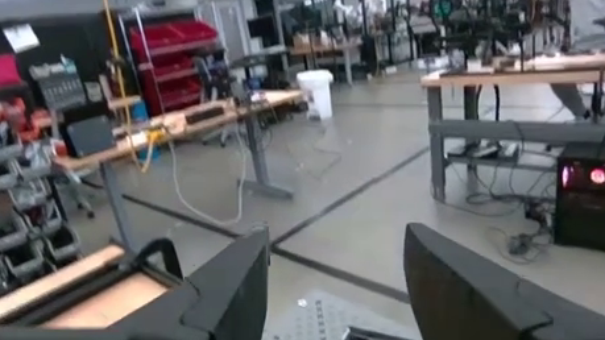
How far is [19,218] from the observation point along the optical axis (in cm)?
207.3

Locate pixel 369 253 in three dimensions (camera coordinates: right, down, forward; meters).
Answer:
(0.373, 0.467, 2.395)

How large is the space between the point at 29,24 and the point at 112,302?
4386 millimetres

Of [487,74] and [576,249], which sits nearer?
[576,249]

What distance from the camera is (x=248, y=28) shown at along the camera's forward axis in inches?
213.36

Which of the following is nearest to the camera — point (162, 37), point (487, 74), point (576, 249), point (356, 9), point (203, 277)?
point (203, 277)

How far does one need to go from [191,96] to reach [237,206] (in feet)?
7.23

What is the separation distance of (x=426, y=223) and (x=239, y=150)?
261.3 centimetres

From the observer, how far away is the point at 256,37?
5.50 meters

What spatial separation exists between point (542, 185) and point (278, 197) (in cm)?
183.8

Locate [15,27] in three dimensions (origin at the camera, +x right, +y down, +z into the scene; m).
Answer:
(-2.793, -1.389, 4.027)

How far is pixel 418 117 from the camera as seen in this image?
4854 millimetres

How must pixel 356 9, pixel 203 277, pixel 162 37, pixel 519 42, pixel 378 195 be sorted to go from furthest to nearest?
pixel 356 9 → pixel 162 37 → pixel 378 195 → pixel 519 42 → pixel 203 277

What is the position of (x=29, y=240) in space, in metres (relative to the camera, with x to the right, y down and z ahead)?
(-1.394, 0.360, 2.128)

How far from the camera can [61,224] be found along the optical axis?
7.327ft

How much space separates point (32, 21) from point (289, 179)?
9.928 ft

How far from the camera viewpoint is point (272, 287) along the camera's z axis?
87.59 inches

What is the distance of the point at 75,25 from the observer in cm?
433.3

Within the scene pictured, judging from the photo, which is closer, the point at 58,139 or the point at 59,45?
the point at 58,139

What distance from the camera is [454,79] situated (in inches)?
98.58

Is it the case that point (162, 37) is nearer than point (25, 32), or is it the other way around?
point (25, 32)

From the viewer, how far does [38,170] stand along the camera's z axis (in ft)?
6.82

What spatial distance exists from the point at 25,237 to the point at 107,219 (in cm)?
131.0
